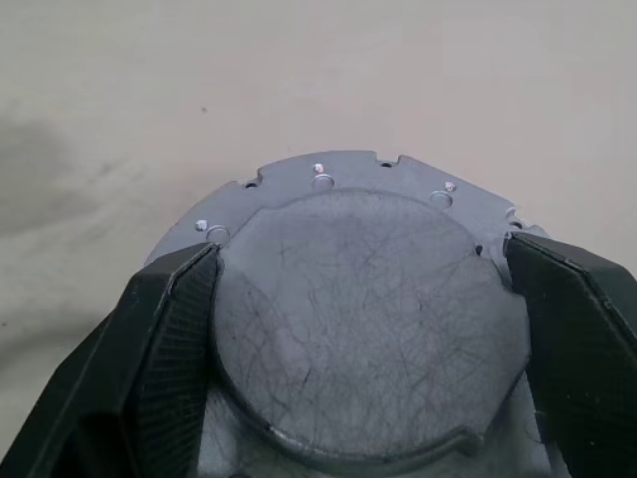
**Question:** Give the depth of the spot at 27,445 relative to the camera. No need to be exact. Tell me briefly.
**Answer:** Around 6 cm.

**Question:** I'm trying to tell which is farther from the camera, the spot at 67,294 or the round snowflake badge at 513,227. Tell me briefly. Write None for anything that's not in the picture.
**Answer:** None

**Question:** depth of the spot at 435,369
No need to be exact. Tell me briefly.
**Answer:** Roughly 8 cm.

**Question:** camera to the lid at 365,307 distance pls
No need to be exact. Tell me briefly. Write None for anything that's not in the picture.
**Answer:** It's roughly 9 cm from the lens.

